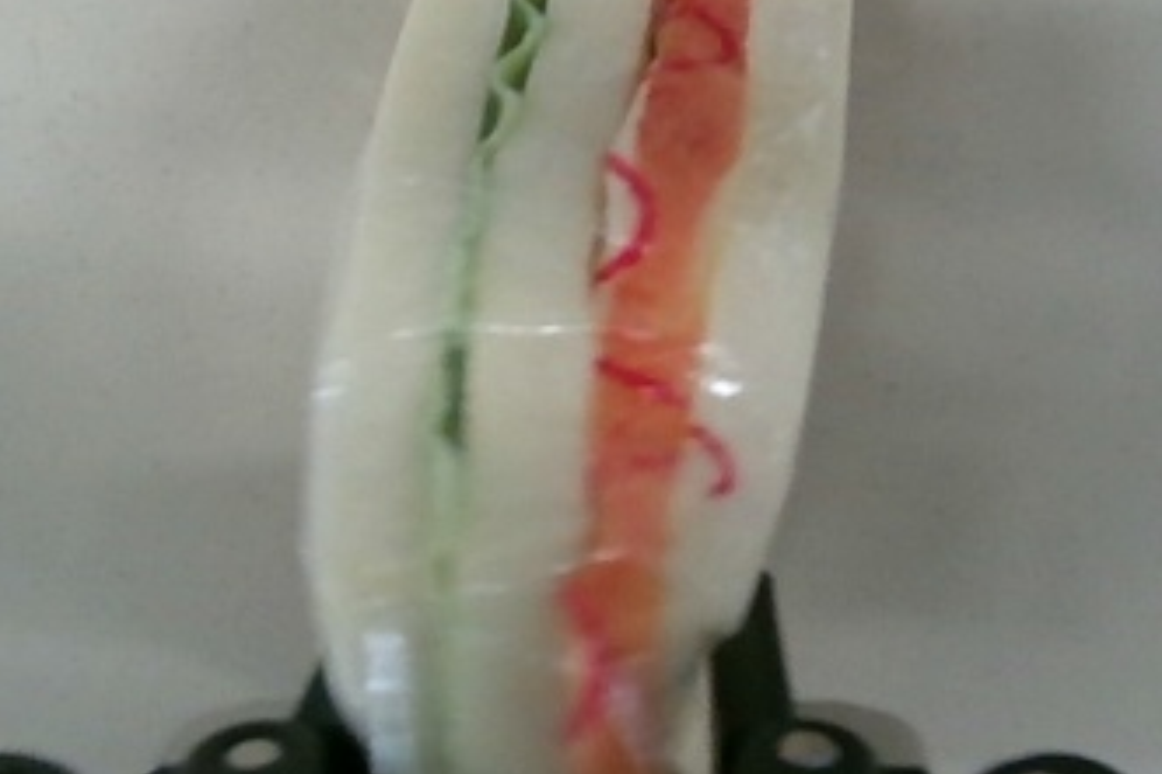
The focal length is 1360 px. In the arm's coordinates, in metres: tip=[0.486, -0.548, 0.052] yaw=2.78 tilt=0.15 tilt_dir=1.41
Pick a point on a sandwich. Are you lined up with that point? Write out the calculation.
Sandwich: pixel (582, 397)
Going straight down, the gripper lands at: (574, 638)
Offset right in the image ≈ 0.004 m
Offset up in the image ≈ 0.044 m
Image right, in the arm's axes = (cos(yaw), sin(yaw)) = (cos(2.78), sin(2.78)) = (-0.935, 0.354)
Image up, in the arm's axes = (-sin(yaw), cos(yaw)) = (-0.354, -0.935)
Move = offset right · image right + offset up · image up = 0.004 · (-0.935, 0.354) + 0.044 · (-0.354, -0.935) = (-0.019, -0.040) m
Target = tip + move = (0.486, -0.548) + (-0.019, -0.040) = (0.467, -0.588) m
Distance to move = √((-0.019)² + (-0.040)²) = 0.044 m
Lined up (within 0.02 m)? 0.044 ≥ 0.02, so no
